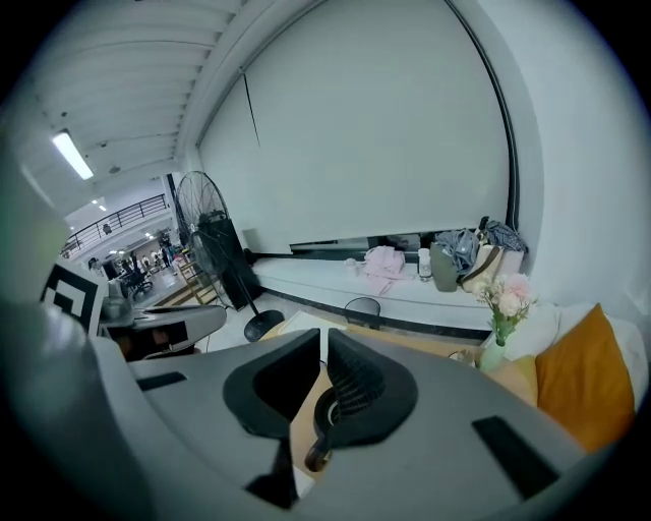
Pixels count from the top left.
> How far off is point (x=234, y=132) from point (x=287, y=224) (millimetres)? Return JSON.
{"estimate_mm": 1117}
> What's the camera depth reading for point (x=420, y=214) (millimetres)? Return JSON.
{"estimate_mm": 737}
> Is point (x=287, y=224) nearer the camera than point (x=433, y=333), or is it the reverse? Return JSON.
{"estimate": "point (x=433, y=333)"}
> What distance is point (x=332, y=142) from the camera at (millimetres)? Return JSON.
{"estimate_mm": 781}
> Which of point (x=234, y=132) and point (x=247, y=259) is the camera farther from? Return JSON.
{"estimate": "point (x=247, y=259)"}
